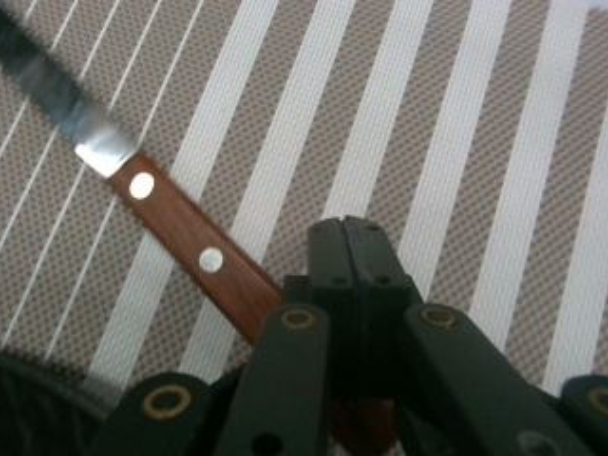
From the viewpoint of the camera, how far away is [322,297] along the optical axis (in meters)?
0.075

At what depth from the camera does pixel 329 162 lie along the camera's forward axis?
0.389 ft

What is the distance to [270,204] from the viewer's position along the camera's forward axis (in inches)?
4.59

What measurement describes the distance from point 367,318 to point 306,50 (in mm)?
87

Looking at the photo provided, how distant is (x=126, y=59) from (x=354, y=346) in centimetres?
10.9

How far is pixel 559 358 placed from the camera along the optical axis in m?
0.108

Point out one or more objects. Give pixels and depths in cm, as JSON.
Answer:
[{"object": "brown wood handle", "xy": [190, 253], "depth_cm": 9.2}]

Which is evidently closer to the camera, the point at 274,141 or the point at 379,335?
the point at 379,335

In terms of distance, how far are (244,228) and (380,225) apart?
0.125ft

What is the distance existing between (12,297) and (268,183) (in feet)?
0.254

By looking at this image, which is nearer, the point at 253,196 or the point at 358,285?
the point at 358,285

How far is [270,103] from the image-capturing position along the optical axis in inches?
4.81

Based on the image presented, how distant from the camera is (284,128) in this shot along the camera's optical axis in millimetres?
121

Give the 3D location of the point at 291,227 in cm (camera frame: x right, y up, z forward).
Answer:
(-0.3, 0.0, 11.5)

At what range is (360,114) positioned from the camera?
121 millimetres

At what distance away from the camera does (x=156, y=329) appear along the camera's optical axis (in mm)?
111

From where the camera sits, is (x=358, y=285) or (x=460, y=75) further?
(x=460, y=75)

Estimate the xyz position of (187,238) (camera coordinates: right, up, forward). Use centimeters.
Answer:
(-2.6, -0.2, 9.3)
